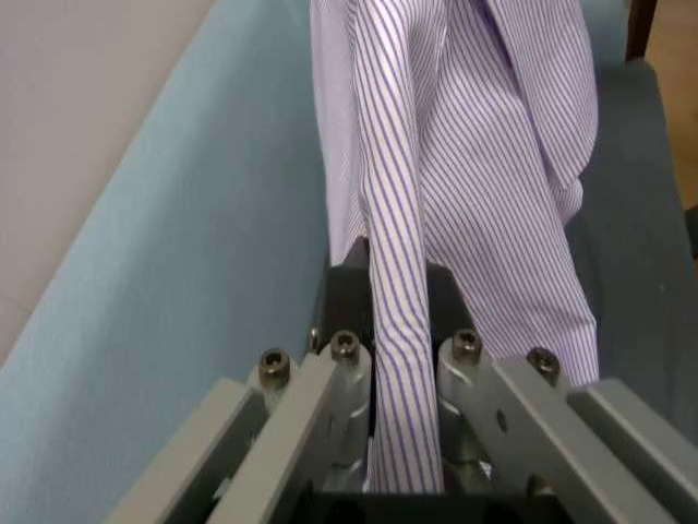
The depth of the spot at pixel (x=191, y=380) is 47.5 centimetres.
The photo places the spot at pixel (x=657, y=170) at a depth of 56.1 centimetres.
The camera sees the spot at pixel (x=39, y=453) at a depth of 34.5 centimetres.
